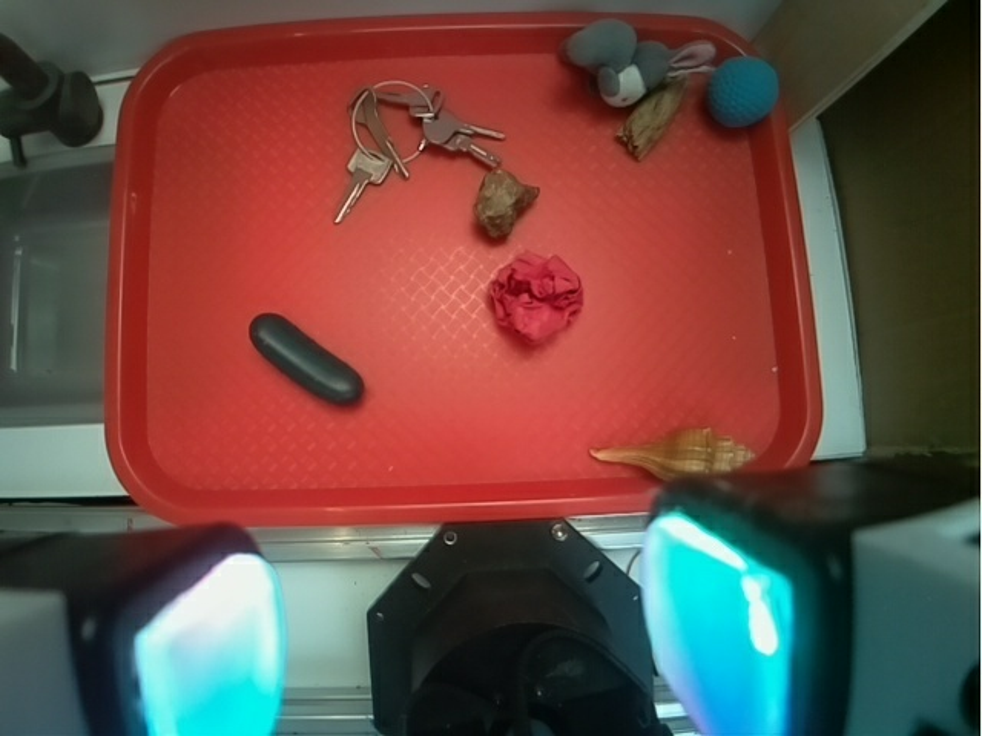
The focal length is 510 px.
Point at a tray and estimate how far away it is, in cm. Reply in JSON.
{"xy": [462, 497], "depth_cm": 27.4}
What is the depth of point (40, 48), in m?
0.281
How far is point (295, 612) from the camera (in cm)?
28.1
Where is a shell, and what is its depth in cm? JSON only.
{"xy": [683, 451], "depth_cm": 26.2}
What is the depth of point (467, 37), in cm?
30.0
